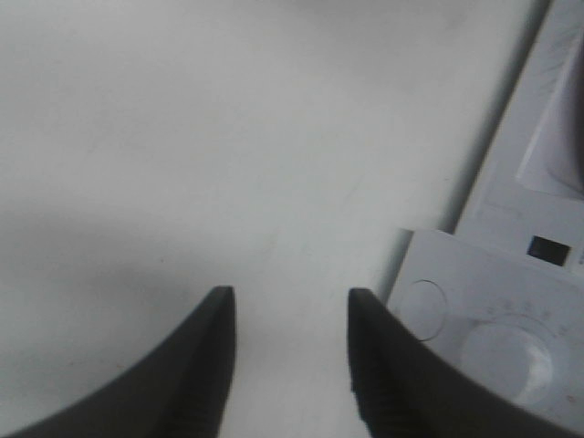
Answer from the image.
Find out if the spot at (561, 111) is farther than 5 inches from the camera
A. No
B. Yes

B

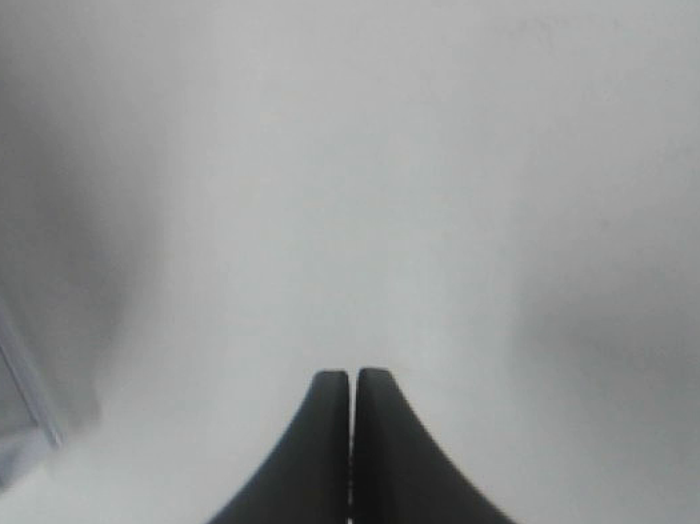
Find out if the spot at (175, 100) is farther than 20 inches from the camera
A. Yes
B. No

B

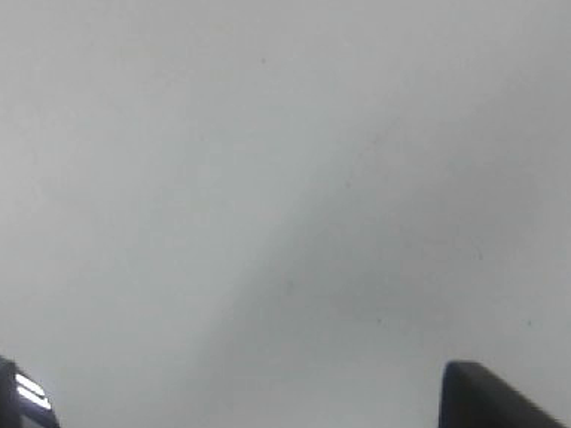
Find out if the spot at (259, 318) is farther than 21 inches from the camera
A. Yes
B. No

B

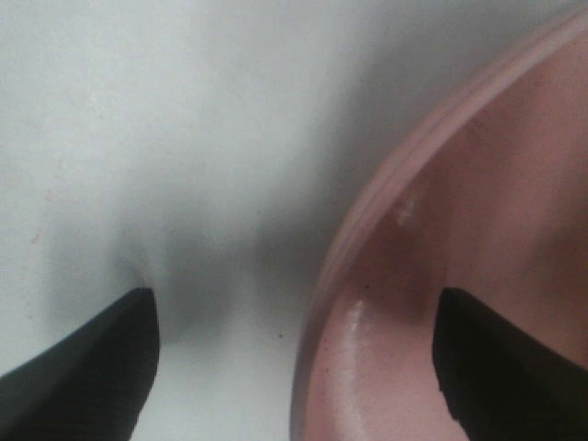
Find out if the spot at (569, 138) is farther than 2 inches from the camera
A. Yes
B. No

A

